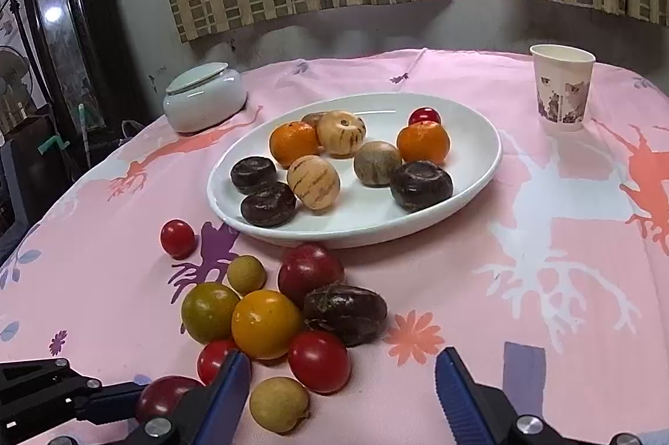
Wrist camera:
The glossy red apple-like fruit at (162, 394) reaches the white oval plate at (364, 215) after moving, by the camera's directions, 10.0 cm right, 9.7 cm up and 12.0 cm forward.
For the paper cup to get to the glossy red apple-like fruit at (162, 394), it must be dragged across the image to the left.
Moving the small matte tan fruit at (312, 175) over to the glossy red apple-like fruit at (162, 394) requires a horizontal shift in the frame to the left.
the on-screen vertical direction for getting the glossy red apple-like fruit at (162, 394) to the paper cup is up
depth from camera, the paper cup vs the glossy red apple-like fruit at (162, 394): farther
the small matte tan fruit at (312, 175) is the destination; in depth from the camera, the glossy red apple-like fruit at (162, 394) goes farther
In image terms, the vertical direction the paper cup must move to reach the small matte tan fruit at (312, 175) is down.
